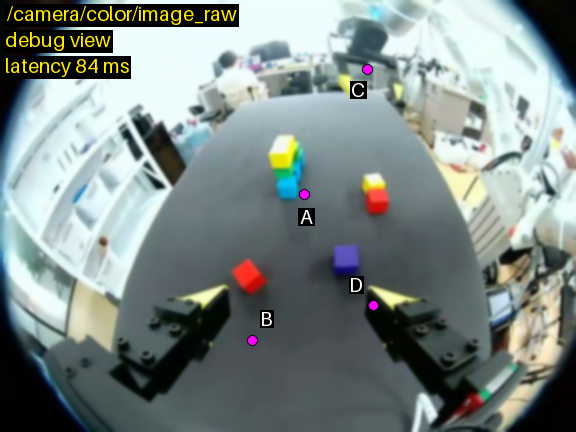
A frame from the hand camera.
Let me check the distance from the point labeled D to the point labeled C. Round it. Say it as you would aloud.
One hundred twenty-four inches
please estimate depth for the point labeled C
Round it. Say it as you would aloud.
Seventy-nine inches
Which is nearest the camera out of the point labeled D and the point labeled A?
The point labeled D
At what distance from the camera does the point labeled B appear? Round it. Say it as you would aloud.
Eight inches
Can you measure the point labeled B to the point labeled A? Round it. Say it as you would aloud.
Ten inches
